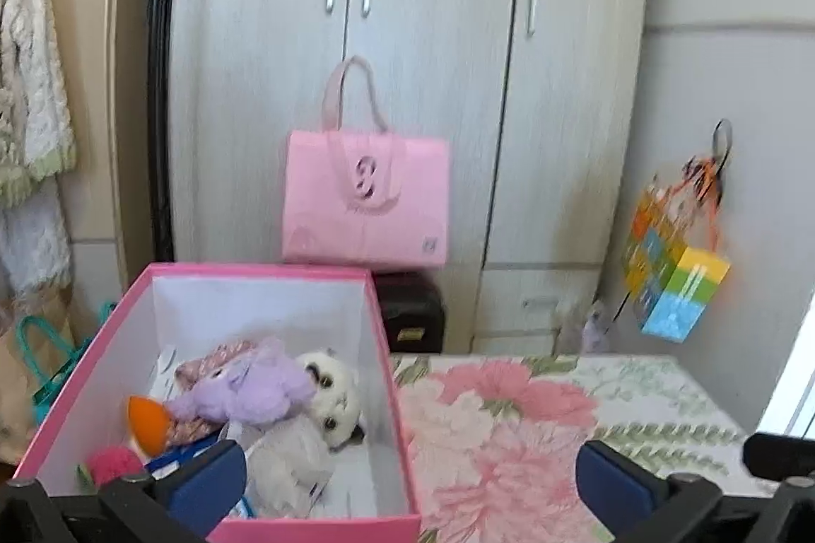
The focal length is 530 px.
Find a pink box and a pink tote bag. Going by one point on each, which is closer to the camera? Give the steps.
Pink box: at (358, 541), depth ~ 22.1 cm
Pink tote bag: at (365, 197), depth ~ 98.2 cm
Comparison: 22.1 < 98.2
Closer: pink box
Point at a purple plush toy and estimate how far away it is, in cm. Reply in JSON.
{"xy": [259, 385], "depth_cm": 31.8}
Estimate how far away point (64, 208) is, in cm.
104.4
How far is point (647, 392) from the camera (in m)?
0.537
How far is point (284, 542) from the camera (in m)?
0.216
